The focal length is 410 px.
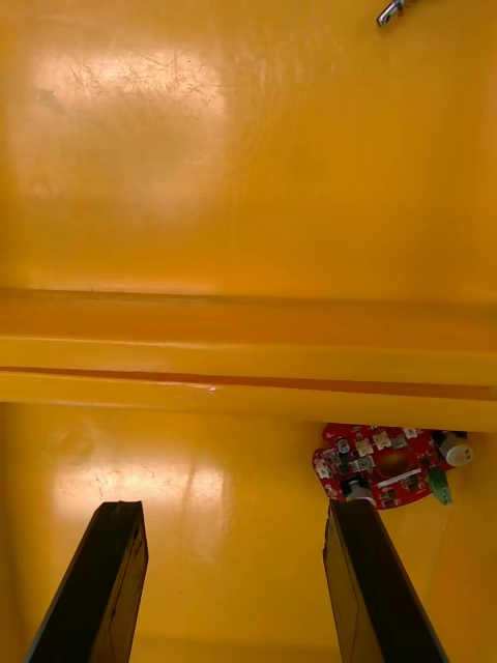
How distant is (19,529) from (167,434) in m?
0.14

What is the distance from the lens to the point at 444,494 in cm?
24.0

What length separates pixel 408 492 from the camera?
0.26 m

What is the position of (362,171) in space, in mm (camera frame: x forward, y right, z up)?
(209, 64, 77)

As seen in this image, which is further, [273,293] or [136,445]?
[136,445]

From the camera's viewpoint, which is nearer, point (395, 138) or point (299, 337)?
point (299, 337)

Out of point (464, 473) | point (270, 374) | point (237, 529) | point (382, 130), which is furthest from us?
point (237, 529)

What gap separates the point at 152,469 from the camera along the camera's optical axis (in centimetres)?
26.6

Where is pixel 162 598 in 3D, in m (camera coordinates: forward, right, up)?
(0.298, -0.057, -0.205)

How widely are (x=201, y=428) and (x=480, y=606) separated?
19.6cm

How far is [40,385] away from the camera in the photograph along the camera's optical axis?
0.593ft

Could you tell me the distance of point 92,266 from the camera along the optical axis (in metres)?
0.23

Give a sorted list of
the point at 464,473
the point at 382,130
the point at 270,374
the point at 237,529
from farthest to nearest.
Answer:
the point at 237,529 → the point at 464,473 → the point at 382,130 → the point at 270,374

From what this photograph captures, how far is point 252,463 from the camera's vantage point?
10.28 inches

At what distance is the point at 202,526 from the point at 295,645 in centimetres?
12.9

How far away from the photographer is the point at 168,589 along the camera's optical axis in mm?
296

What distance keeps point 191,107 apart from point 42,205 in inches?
3.78

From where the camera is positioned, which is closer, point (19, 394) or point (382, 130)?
point (19, 394)

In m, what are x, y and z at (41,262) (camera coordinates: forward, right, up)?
(0.230, -0.112, 0.034)

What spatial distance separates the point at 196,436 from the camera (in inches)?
10.14

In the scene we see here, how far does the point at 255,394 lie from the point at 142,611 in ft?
0.78

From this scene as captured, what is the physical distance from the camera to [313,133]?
8.07 inches

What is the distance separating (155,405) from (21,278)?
120mm
